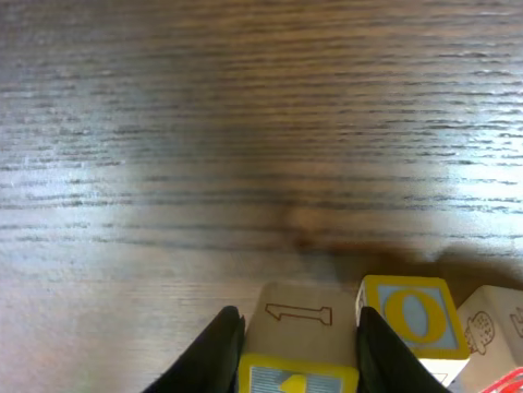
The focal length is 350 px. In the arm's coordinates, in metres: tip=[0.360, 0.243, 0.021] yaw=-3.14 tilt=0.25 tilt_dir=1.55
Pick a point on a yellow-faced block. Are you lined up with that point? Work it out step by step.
Yellow-faced block: pixel (412, 299)
Going straight down, the gripper lands at: (296, 306)
Error right in the picture ≈ 0.038 m
Error up in the picture ≈ -0.013 m
Picture right, in the arm's axes = (cos(yaw), sin(yaw)) = (cos(-3.14), sin(-3.14)) = (-1.000, -0.002)
Picture up, in the arm's axes = (-sin(yaw), cos(yaw)) = (0.002, -1.000)
Move = error right · picture right + error up · picture up = 0.038 · (-1.000, -0.002) + (-0.013) · (0.002, -1.000) = (-0.038, 0.013) m
Goal = tip + move = (0.360, 0.243) + (-0.038, 0.013) = (0.322, 0.256) m
Distance to move = √((-0.038)² + 0.013²) = 0.040 m
Lined up (within 0.02 m)? 0.040 ≥ 0.02, so no
